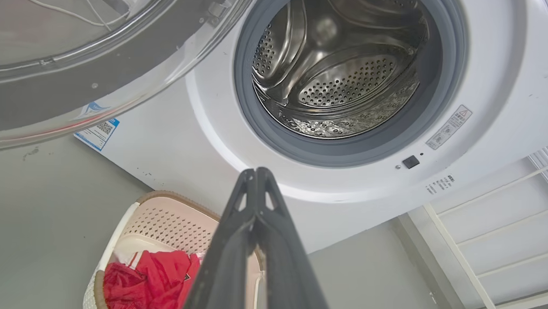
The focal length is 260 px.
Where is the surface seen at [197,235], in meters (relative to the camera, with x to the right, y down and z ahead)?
(-0.167, 0.177, 0.564)

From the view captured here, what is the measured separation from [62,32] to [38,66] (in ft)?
0.128

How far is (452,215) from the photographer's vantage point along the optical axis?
1.838 meters

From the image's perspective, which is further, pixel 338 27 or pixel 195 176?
pixel 338 27

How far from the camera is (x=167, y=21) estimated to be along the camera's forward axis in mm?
247

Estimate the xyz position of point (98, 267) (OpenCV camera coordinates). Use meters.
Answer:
(-0.234, 0.150, 0.331)

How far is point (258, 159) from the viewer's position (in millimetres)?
530

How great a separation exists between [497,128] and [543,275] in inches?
70.74

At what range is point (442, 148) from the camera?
474 mm

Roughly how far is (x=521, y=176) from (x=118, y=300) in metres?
2.117

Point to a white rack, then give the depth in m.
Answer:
(511, 232), 1.622 m

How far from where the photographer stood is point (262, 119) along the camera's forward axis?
19.13 inches

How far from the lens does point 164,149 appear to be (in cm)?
52.0

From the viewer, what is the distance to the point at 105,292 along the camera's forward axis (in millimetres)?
412

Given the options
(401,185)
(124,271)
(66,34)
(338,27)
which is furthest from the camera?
(338,27)

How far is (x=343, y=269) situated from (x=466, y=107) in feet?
2.665

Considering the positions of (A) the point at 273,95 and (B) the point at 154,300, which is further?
(A) the point at 273,95

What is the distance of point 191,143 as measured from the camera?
1.652 ft
